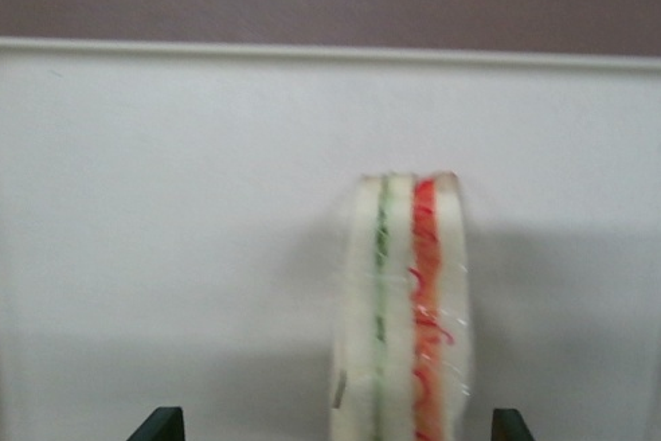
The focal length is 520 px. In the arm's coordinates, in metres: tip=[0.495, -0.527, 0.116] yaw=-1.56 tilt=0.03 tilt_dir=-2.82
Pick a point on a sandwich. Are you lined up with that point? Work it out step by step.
Sandwich: pixel (402, 350)
Spot straight below the gripper: (348, 362)
Error right in the image ~ 0.021 m
Error up in the image ~ 0.005 m
Image right, in the arm's axes = (cos(yaw), sin(yaw)) = (cos(-1.56), sin(-1.56)) = (0.011, -1.000)
Image up, in the arm's axes = (-sin(yaw), cos(yaw)) = (1.000, 0.011)
Move = error right * image right + error up * image up = 0.021 * (0.011, -1.000) + 0.005 * (1.000, 0.011) = (0.005, -0.021) m
Goal = tip + move = (0.495, -0.527) + (0.005, -0.021) = (0.500, -0.548) m
Distance to move = sqrt(0.005**2 + (-0.021)**2) = 0.022 m
Lined up (within 0.02 m)? 0.022 >= 0.02, so no
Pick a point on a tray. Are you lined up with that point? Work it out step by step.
Tray: pixel (151, 229)
Spot straight below the gripper: (348, 362)
Error right in the image ~ -0.101 m
Error up in the image ~ 0.044 m
Image right, in the arm's axes = (cos(yaw), sin(yaw)) = (cos(-1.56), sin(-1.56)) = (0.011, -1.000)
Image up, in the arm's axes = (-sin(yaw), cos(yaw)) = (1.000, 0.011)
Move = error right * image right + error up * image up = -0.101 * (0.011, -1.000) + 0.044 * (1.000, 0.011) = (0.043, 0.101) m
Goal = tip + move = (0.495, -0.527) + (0.043, 0.101) = (0.538, -0.426) m
Distance to move = sqrt(0.043**2 + 0.101**2) = 0.110 m
Lined up (within 0.02 m)? 0.110 >= 0.02, so no
